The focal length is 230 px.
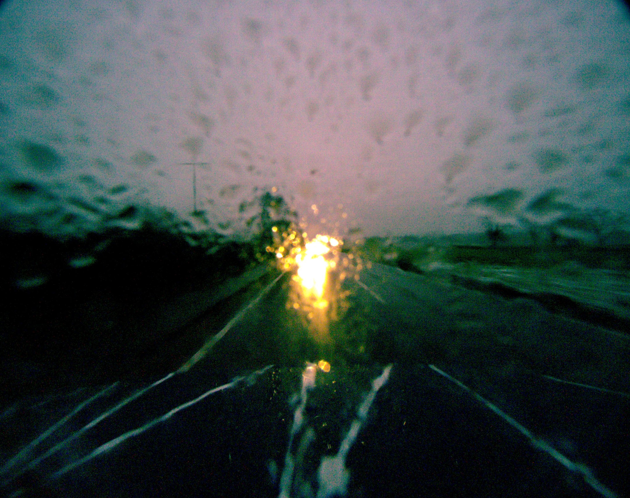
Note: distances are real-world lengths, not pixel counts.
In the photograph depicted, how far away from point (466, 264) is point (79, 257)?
30.1m

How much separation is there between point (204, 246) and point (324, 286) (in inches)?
350

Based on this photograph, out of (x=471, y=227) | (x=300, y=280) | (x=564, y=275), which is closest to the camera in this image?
(x=471, y=227)

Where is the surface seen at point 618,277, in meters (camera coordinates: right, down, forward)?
(21.82, 2.02, 17.13)

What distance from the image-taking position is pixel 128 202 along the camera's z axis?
9.17 meters

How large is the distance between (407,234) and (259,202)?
5821 centimetres

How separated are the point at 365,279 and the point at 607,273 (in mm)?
22761

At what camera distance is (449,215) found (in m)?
2.17

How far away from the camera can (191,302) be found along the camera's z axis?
8.02 meters

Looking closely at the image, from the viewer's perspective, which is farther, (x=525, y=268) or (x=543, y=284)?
(x=525, y=268)

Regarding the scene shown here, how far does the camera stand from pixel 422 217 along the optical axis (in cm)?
229

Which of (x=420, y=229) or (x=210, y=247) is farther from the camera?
(x=210, y=247)

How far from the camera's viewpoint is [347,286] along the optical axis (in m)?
9.23

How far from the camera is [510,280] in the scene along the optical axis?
53.3 ft

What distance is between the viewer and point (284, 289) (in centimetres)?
877

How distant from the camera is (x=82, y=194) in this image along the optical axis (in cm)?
2939

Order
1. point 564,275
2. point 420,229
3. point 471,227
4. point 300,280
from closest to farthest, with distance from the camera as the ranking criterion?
1. point 471,227
2. point 420,229
3. point 300,280
4. point 564,275

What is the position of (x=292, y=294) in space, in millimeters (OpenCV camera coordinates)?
(-789, 1548, 7941)

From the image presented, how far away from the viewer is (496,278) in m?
17.2

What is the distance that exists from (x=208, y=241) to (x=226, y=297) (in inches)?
270

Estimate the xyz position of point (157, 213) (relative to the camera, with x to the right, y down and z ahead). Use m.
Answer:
(-6.36, -1.42, 9.29)

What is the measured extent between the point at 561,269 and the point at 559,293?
44.6 feet

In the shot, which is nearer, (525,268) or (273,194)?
(525,268)
